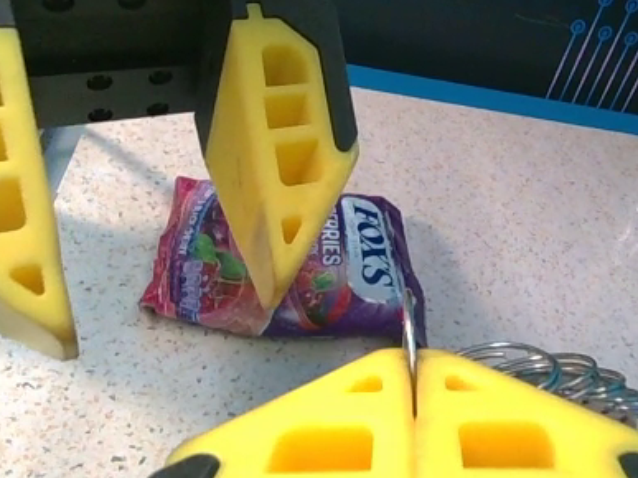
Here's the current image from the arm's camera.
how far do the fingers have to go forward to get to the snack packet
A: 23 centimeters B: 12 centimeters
A
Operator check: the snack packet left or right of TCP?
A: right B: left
B
